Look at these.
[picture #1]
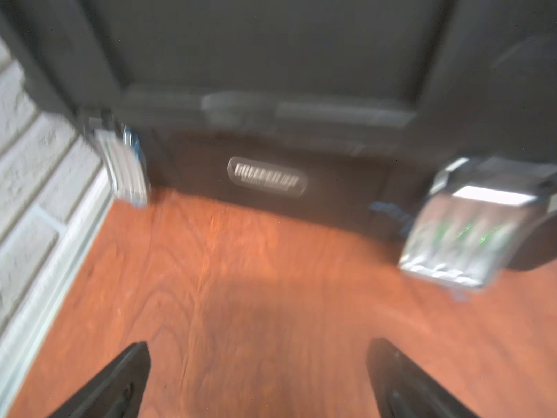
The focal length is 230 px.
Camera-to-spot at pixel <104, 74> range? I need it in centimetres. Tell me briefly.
Estimated at 12.9cm.
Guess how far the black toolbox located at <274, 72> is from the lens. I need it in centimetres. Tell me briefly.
10.9cm from the camera.
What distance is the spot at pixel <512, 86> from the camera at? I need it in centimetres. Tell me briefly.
About 8.9cm.
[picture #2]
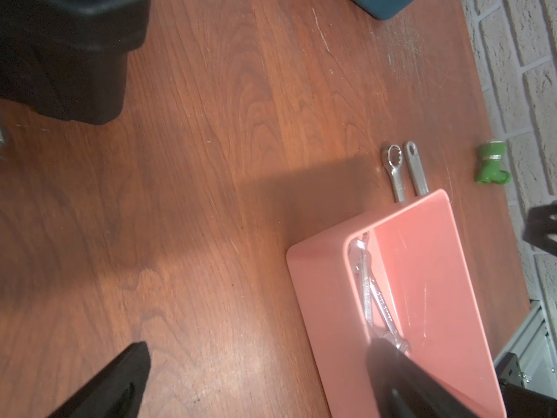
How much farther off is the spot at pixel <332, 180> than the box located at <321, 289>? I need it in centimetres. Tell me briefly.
8.6cm, approximately.
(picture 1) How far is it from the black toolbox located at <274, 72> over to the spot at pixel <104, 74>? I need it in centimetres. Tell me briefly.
Around 10.2cm.
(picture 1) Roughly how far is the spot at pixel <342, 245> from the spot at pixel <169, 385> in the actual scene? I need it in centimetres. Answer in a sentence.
My estimate is 15.4cm.
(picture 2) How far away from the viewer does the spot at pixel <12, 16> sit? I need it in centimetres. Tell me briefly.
Roughly 6.5cm from the viewpoint.
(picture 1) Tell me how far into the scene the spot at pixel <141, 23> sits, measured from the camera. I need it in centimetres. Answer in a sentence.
It's 10.8cm away.
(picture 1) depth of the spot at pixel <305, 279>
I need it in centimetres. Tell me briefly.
18.1cm or so.
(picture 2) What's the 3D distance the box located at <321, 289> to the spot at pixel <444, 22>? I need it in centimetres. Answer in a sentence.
They're about 60.2cm apart.
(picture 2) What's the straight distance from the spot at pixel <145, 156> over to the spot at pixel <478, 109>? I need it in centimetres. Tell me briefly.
~67.6cm
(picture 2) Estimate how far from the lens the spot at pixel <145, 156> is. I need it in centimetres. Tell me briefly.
17.3cm or so.
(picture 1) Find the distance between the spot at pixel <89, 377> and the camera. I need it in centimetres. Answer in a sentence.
I'd say 15.4cm.
